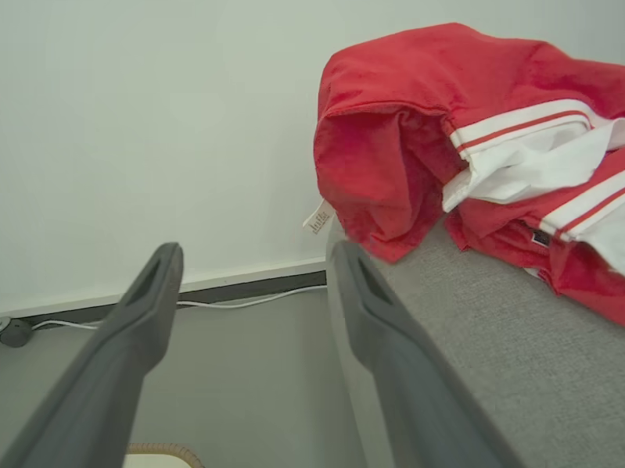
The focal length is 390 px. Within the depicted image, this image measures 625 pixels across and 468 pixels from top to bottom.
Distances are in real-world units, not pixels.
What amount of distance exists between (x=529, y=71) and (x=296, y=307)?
515 millimetres

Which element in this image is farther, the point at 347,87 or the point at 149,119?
the point at 149,119

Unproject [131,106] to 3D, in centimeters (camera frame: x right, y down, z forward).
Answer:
(-24.5, -17.6, 49.3)

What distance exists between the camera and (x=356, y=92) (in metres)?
0.233

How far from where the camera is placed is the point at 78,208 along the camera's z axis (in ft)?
1.865

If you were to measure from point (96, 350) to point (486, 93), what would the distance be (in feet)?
0.812

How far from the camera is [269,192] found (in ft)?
1.988

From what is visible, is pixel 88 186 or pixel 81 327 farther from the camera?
pixel 81 327

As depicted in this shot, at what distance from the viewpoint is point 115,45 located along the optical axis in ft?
1.459

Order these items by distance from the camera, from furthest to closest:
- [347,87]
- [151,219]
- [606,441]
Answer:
1. [151,219]
2. [347,87]
3. [606,441]

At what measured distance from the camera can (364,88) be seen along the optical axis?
0.758 feet

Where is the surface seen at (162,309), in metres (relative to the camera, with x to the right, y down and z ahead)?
(-0.035, 0.018, 0.087)

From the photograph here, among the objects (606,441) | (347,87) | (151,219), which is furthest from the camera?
(151,219)

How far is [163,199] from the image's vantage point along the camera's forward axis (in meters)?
0.584

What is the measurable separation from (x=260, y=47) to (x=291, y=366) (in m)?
0.455

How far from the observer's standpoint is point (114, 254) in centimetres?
63.0

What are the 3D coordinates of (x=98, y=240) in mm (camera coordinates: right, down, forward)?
(-360, 11, 608)

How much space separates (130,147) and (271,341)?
1.232ft

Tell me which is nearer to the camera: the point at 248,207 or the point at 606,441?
the point at 606,441

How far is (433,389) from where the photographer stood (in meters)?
0.071

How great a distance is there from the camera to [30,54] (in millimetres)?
431

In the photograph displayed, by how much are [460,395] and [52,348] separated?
79.8 centimetres

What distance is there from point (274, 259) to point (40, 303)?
1.506 feet
